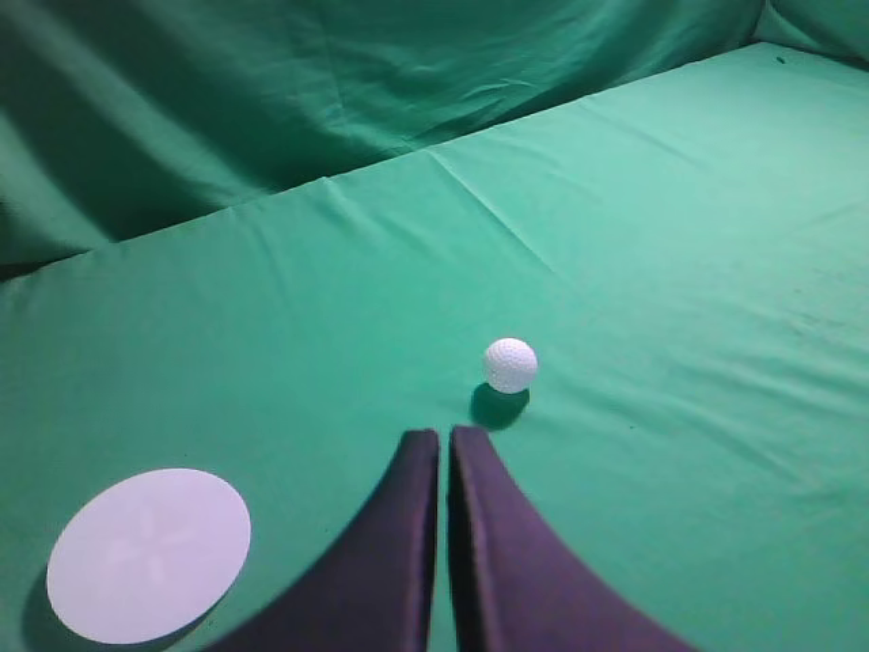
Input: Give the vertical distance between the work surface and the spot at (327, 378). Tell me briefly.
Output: Its height is 0.0 centimetres.
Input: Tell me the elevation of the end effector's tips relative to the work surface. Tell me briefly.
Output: The tips are 26.6 centimetres up.
